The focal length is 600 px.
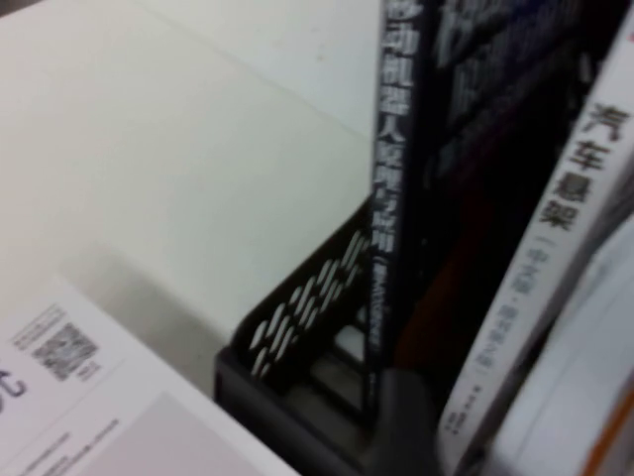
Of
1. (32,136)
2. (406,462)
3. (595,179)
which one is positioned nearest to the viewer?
(406,462)

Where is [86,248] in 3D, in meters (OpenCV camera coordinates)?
(-0.145, -0.002, 0.385)

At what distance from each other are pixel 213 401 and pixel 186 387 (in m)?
0.015

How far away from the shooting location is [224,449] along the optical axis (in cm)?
25.8

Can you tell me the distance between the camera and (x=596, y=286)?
0.565ft

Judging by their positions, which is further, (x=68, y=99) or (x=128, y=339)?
(x=68, y=99)

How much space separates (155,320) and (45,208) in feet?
0.376

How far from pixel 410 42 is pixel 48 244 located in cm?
28.7

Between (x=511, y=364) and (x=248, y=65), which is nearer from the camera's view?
(x=511, y=364)

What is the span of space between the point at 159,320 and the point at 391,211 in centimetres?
19.0

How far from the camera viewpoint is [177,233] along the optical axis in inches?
15.86

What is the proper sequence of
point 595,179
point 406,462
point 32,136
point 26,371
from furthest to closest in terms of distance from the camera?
point 32,136 > point 26,371 > point 595,179 > point 406,462

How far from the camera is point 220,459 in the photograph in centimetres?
25.5

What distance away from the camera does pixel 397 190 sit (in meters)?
0.220

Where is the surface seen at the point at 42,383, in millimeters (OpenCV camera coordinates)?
(-122, 59, 270)

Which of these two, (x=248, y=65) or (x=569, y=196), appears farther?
(x=248, y=65)

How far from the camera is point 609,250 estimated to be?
0.557ft

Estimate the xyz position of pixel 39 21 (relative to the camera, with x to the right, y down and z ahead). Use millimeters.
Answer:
(-235, -196, 517)

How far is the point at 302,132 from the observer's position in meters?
0.481

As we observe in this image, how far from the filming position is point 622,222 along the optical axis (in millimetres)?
170

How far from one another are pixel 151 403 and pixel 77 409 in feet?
0.102

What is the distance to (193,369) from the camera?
34.6cm

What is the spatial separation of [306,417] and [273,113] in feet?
0.846
